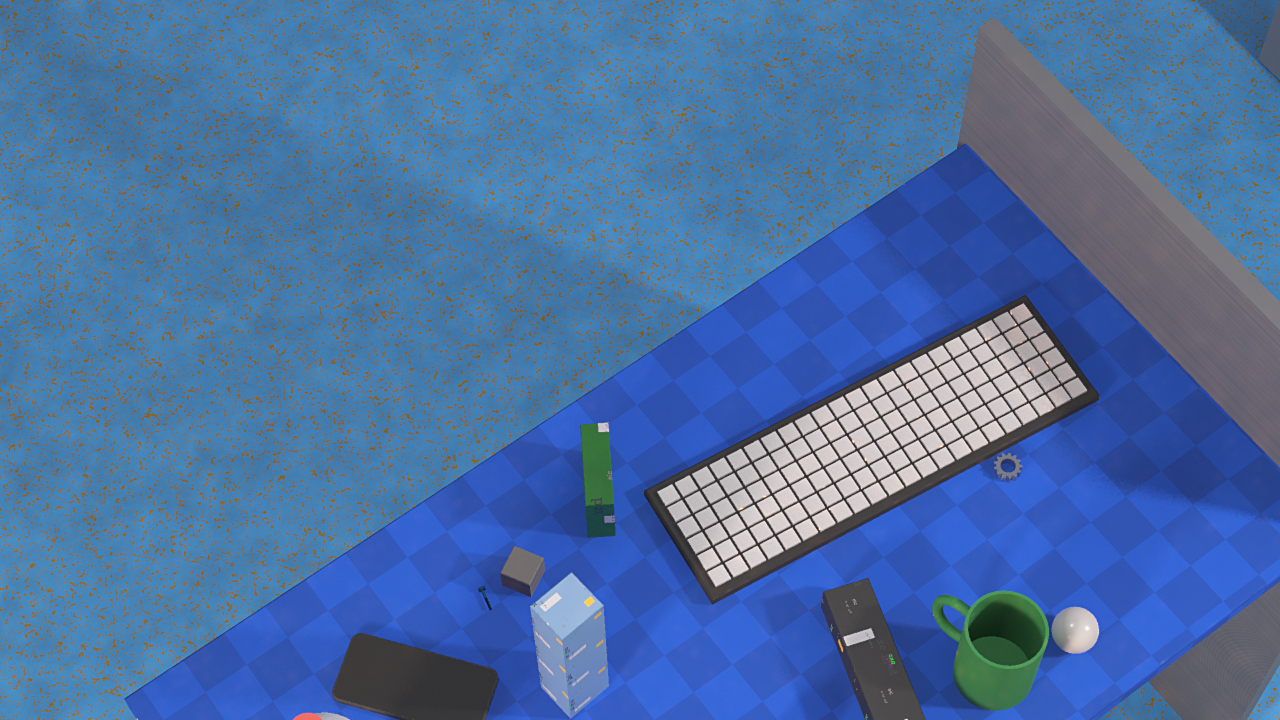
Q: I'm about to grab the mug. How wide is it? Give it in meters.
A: Just about 0.09 m.
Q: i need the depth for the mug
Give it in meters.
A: 2.28 m.
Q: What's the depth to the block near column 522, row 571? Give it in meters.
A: I'd estimate 2.29 m.
